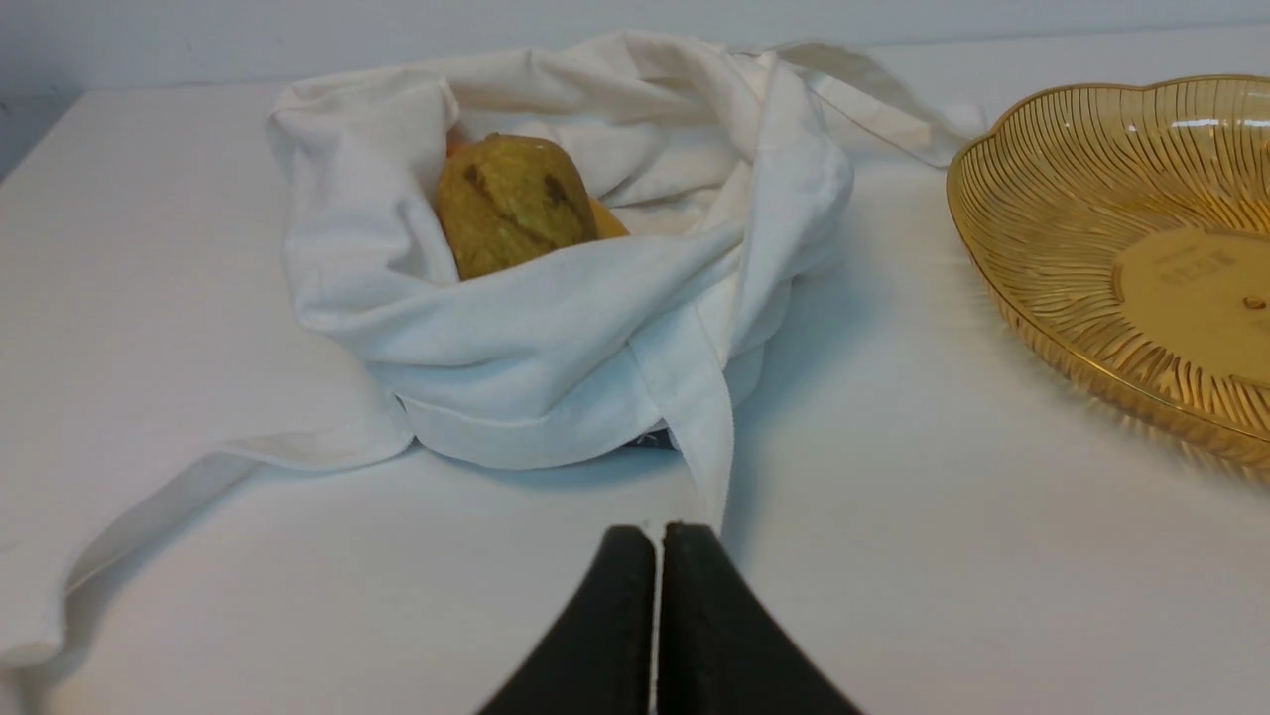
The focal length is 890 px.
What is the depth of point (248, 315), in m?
0.40
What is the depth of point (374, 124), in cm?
28.3
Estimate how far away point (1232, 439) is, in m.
0.27
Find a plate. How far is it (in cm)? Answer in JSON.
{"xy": [1052, 199], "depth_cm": 39.6}
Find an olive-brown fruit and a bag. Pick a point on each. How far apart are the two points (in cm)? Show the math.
Olive-brown fruit: at (510, 203), depth ≈ 25.7 cm
Bag: at (555, 348), depth ≈ 24.9 cm
Difference across the image ≈ 4.4 cm
Depth difference = 25.7 − 24.9 = 0.8 cm
Distance = √(difference across the image² + depth difference²) = √(4.4² + 0.8²) = 4.5 cm
